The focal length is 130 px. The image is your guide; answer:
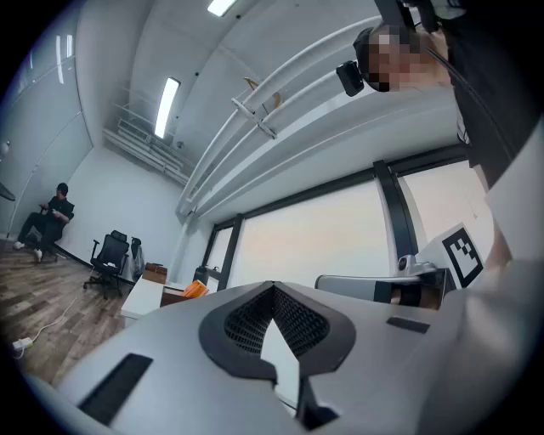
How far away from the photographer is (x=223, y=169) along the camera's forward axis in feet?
4.311

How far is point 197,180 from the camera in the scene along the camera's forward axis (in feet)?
5.253

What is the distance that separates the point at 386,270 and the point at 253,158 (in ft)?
4.612

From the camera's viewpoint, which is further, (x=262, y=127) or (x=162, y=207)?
(x=162, y=207)

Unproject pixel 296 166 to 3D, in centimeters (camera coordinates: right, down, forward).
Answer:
(17.7, -37.5, 91.2)

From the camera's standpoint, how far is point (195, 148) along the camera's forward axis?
2485mm

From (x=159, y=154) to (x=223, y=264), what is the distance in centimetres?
303.1

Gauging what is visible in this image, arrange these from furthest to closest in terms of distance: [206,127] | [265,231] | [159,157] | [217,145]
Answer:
[159,157] → [206,127] → [265,231] → [217,145]

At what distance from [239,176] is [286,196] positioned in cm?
61.5

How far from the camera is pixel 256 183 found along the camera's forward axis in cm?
121.0

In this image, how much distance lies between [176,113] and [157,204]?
2101mm

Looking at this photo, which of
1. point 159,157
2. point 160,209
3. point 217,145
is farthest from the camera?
point 160,209

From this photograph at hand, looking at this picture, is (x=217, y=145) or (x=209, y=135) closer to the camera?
(x=217, y=145)

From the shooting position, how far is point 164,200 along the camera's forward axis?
2.642m

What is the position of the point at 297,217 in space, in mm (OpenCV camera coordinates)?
(228, -1, 1173)

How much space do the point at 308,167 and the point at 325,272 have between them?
2.467 feet

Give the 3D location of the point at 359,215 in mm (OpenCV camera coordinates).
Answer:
(591, -12, 769)

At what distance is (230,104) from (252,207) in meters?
1.746

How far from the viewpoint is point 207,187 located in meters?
1.659

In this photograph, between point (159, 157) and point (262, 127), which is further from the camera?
point (159, 157)

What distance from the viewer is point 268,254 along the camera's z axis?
123.1 cm

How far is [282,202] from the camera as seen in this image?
129.8 cm

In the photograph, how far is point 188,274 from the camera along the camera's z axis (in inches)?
74.82
